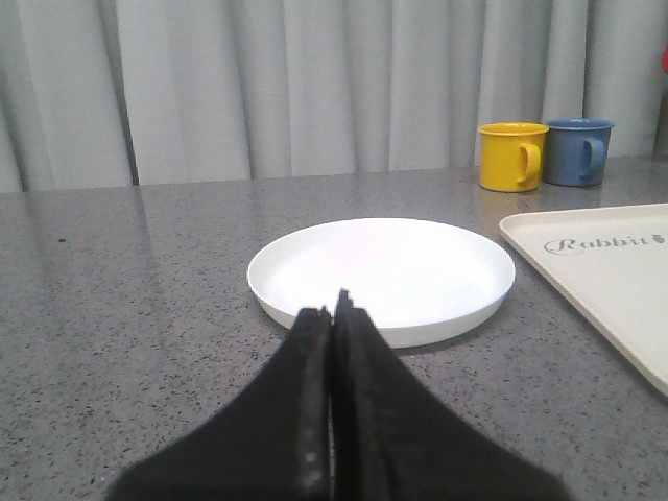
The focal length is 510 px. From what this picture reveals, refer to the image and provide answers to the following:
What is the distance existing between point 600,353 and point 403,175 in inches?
16.94

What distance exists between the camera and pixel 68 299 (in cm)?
38.0

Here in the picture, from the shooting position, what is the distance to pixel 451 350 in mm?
292

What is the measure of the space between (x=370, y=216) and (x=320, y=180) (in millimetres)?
174

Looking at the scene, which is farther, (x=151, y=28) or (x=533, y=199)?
(x=151, y=28)

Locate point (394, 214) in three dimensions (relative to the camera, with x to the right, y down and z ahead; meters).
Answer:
(0.062, -0.014, 0.533)

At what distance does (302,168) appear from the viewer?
27.66 inches

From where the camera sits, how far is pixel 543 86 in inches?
27.60

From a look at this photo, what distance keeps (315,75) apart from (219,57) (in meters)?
0.12

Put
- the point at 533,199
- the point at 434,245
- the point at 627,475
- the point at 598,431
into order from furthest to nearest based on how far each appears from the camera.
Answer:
the point at 533,199, the point at 434,245, the point at 598,431, the point at 627,475

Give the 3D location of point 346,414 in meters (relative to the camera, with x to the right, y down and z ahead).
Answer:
(0.002, 0.031, 0.086)

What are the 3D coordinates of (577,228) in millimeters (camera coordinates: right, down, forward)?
(215, 1, 456)

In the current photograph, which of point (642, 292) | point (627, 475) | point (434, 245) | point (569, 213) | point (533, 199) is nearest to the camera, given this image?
point (627, 475)

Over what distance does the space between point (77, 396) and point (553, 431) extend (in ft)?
0.77

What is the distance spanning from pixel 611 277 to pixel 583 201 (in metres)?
0.20

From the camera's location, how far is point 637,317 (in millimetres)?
310

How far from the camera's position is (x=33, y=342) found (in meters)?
0.32

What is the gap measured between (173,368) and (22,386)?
8.0cm

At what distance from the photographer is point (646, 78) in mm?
686

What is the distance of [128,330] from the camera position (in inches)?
13.03

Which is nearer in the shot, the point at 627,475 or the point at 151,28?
the point at 627,475

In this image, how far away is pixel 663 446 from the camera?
217 millimetres
